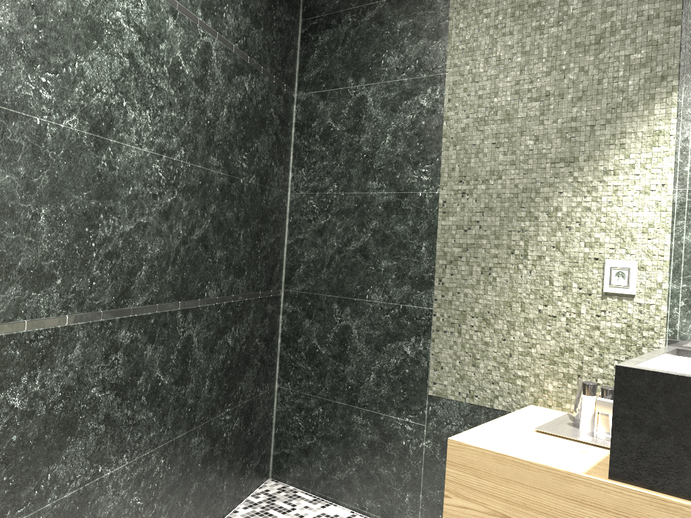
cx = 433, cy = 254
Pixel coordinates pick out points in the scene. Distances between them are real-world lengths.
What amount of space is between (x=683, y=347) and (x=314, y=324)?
189cm

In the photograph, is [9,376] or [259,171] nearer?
[9,376]

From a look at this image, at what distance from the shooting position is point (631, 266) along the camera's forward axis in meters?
2.25

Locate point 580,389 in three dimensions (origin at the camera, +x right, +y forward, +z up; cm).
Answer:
(55, 222, -51)

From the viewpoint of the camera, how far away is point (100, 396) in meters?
1.91

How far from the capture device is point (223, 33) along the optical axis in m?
2.53

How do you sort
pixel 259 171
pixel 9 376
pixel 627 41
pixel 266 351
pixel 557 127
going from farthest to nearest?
pixel 266 351, pixel 259 171, pixel 557 127, pixel 627 41, pixel 9 376

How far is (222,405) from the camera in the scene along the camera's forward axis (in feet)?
8.97

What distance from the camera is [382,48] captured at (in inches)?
118

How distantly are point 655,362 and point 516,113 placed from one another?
1226 millimetres

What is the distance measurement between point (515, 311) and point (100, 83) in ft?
5.67

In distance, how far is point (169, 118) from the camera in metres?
2.18

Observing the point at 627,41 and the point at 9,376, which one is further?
the point at 627,41

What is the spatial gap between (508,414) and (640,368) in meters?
0.78

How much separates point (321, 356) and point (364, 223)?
30.0 inches

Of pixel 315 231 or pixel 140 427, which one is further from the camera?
pixel 315 231

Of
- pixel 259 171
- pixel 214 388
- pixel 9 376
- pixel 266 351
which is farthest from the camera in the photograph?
pixel 266 351

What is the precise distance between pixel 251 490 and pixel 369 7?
103 inches

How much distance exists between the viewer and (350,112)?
3114 millimetres

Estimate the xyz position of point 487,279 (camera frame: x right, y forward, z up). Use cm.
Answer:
(24, 261, -11)

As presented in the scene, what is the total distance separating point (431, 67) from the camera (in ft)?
9.28

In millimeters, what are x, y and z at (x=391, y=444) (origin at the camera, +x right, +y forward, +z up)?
(-210, 2878, -926)

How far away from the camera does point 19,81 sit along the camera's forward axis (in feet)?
5.00
